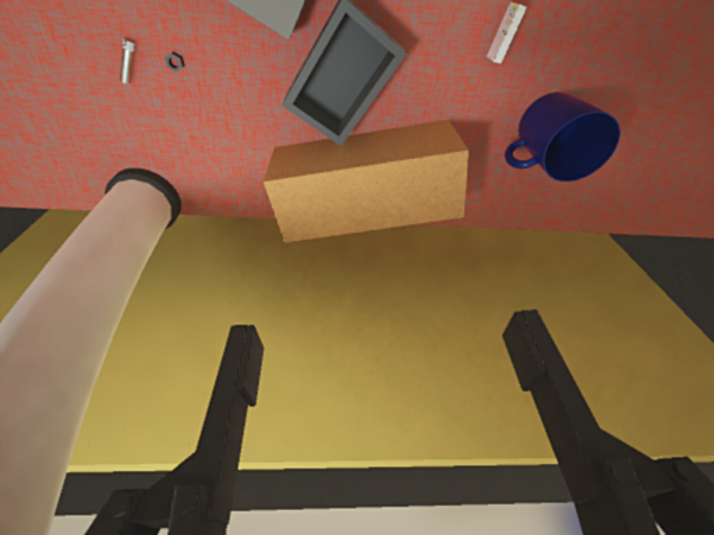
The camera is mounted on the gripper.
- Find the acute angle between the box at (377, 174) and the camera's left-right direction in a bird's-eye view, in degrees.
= 8
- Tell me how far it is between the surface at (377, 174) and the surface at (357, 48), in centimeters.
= 13.5
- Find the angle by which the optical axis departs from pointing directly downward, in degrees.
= 42
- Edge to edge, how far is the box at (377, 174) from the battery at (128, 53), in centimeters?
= 16.5
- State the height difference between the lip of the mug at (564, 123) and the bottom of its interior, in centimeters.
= 7.5
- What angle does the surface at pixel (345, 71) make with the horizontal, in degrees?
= 0
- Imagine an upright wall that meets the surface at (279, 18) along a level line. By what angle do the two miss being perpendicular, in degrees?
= 0
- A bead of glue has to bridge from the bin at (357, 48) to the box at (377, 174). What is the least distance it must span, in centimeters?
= 0.7
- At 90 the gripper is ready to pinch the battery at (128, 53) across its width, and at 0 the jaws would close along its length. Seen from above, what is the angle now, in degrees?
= 60
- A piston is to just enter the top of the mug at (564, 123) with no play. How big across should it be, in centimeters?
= 7.6
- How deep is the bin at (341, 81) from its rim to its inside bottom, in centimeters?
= 4.0
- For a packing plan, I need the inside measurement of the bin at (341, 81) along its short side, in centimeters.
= 6.0
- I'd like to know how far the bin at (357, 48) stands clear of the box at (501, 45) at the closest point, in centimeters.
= 9.9
